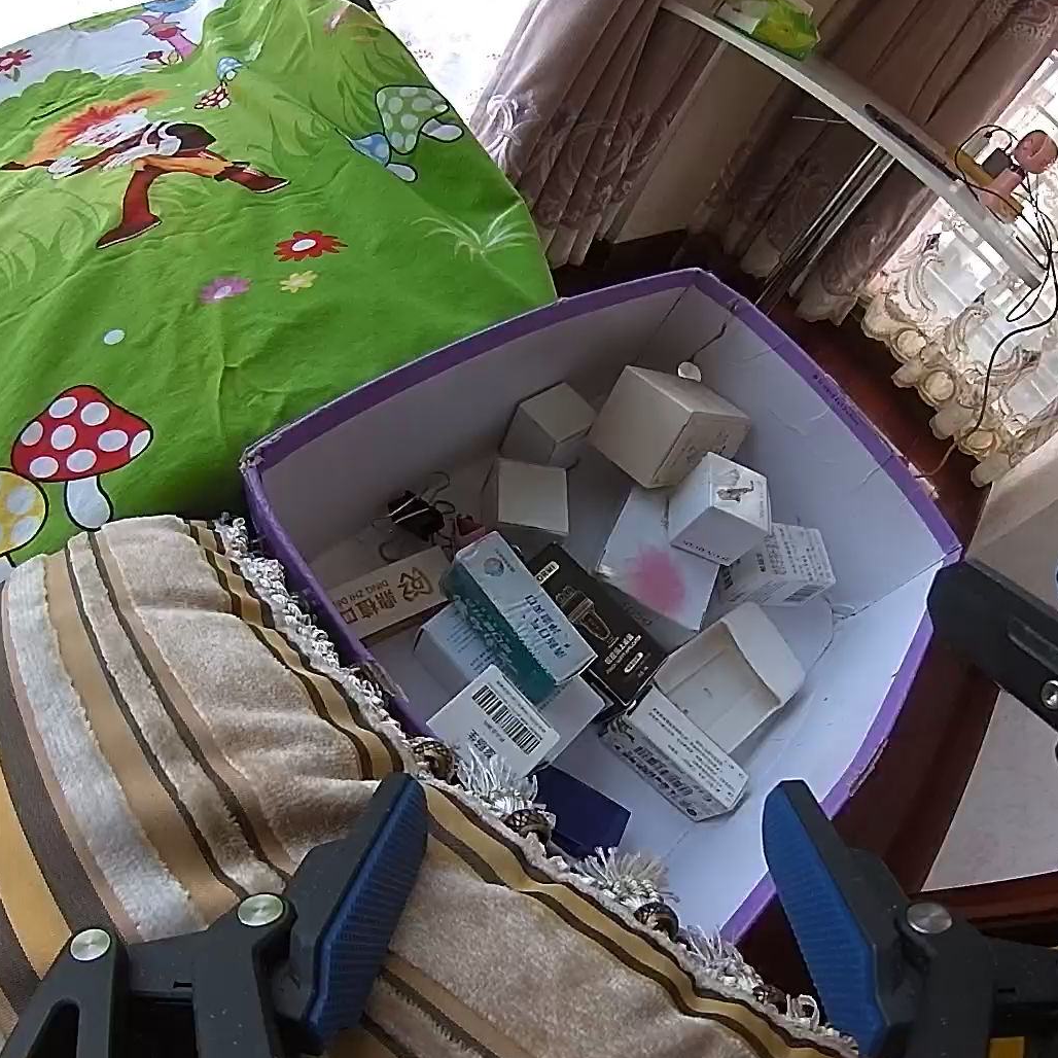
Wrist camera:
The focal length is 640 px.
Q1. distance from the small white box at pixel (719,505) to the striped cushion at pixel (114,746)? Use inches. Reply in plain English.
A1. roughly 11.2 in

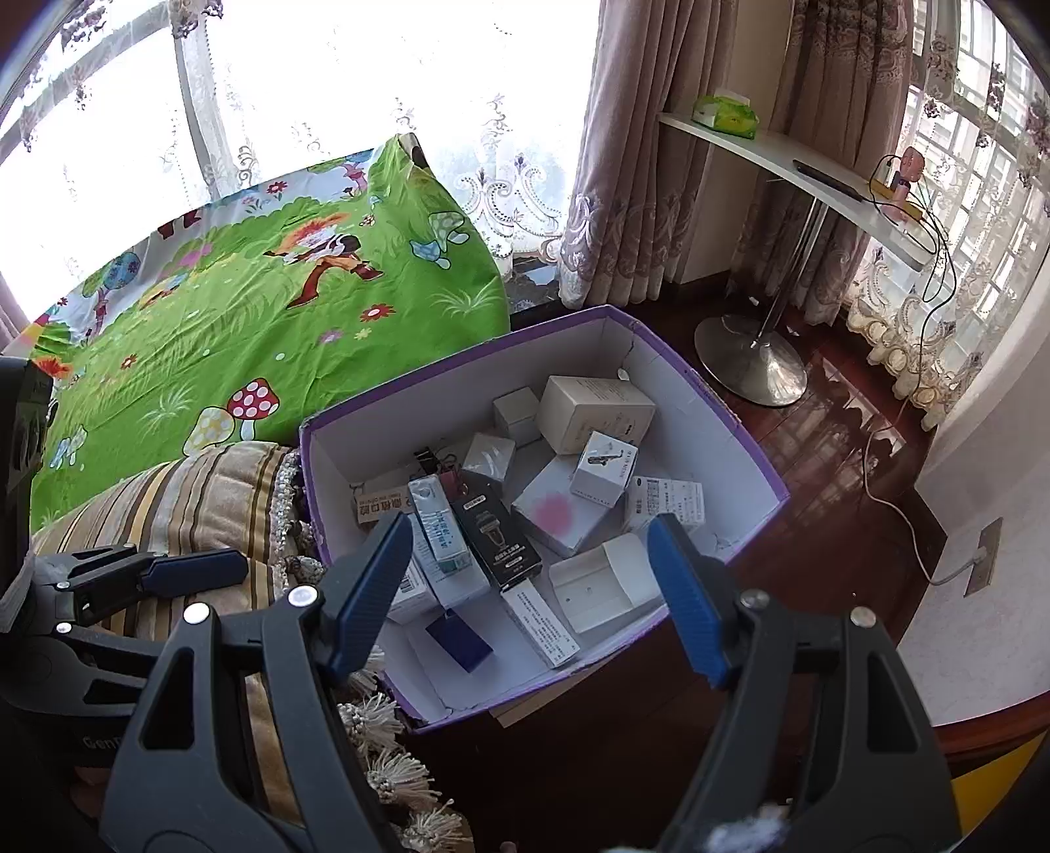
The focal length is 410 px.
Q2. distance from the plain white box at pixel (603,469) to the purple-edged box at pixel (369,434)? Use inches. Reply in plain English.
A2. roughly 7.7 in

